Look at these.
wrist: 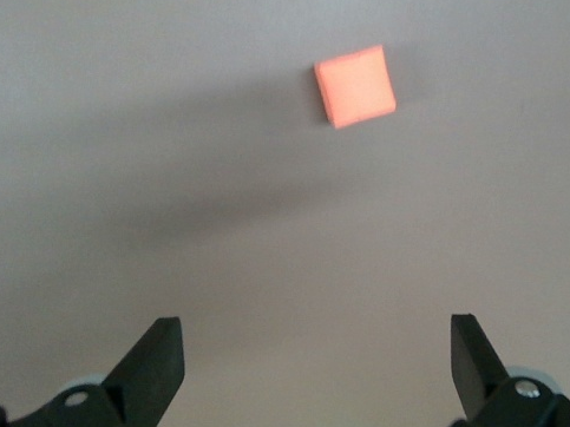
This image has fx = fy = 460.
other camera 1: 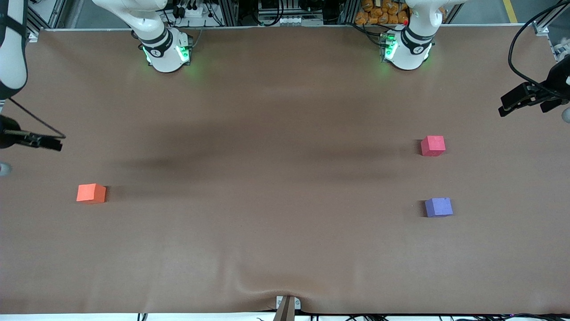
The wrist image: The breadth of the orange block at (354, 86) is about 68 mm.
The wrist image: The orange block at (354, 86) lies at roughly 434 mm from the camera.
